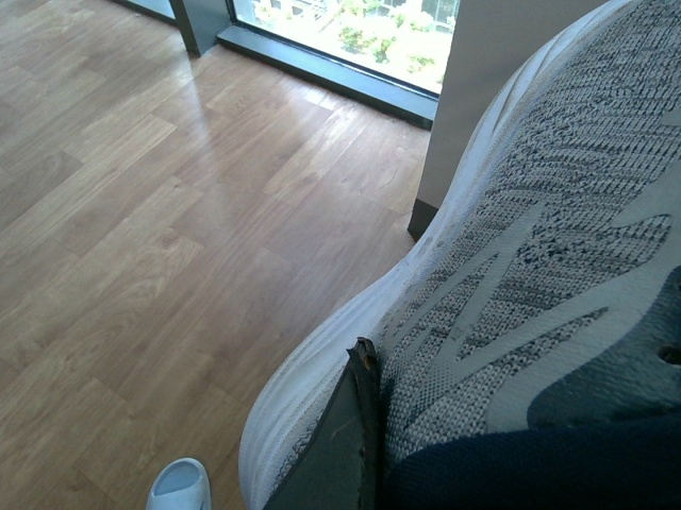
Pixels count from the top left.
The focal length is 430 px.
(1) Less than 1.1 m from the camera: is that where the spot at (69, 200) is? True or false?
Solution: true
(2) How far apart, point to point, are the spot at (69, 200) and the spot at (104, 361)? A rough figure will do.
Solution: approximately 0.34 m
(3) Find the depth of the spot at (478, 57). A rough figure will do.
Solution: approximately 0.13 m
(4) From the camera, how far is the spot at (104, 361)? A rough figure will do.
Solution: approximately 0.58 m
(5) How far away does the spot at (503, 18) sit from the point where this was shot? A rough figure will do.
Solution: approximately 0.11 m
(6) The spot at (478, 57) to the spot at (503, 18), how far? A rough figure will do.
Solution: approximately 0.02 m
